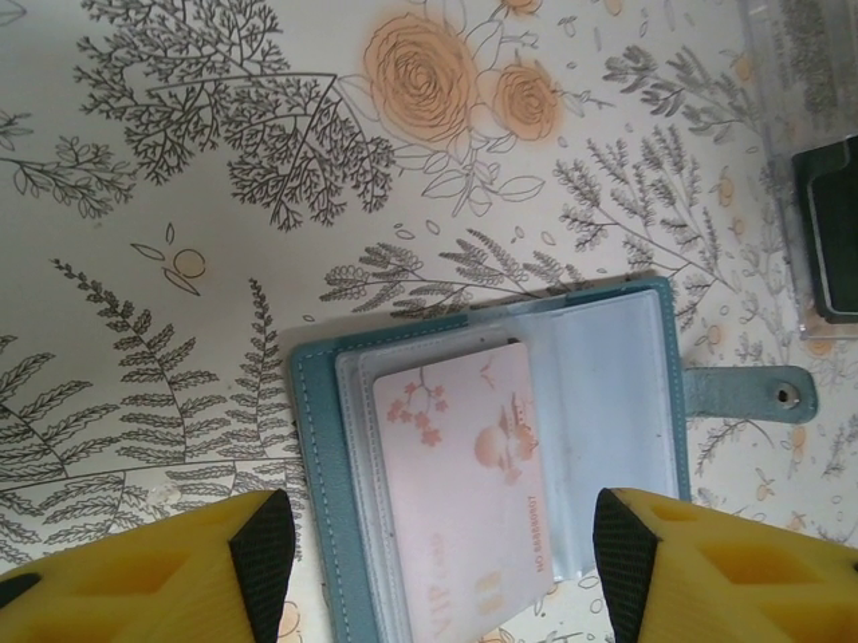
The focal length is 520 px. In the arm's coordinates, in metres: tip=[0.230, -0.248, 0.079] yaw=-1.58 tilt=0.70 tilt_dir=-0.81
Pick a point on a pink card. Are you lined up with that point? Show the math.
Pink card: pixel (457, 418)
Spot straight below the gripper: (334, 452)
Error right in the picture ≈ 0.036 m
Error up in the picture ≈ 0.006 m
Picture right, in the arm's axes = (cos(yaw), sin(yaw)) = (cos(-1.58), sin(-1.58)) = (-0.009, -1.000)
Picture up, in the arm's axes = (-sin(yaw), cos(yaw)) = (1.000, -0.009)
Move = error right × picture right + error up × picture up = 0.036 × (-0.009, -1.000) + 0.006 × (1.000, -0.009) = (0.006, -0.036) m
Target = tip + move = (0.230, -0.248) + (0.006, -0.036) = (0.236, -0.284) m
Distance to move = √(0.006² + (-0.036)²) = 0.036 m
Lined up (within 0.02 m)? 0.036 ≥ 0.02, so no
